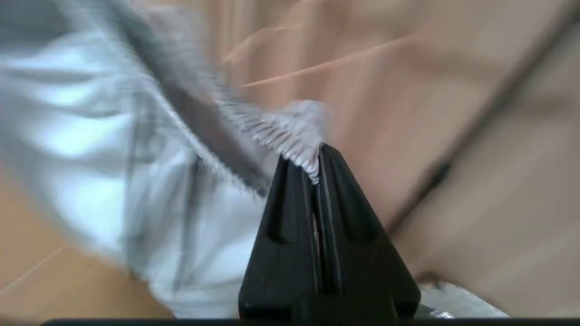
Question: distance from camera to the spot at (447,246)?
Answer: 795 mm.

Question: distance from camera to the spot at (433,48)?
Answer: 538 mm.

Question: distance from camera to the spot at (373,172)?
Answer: 784 mm.

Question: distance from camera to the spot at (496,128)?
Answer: 558 mm.

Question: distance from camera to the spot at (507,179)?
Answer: 604 mm.

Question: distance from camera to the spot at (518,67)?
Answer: 485 mm.

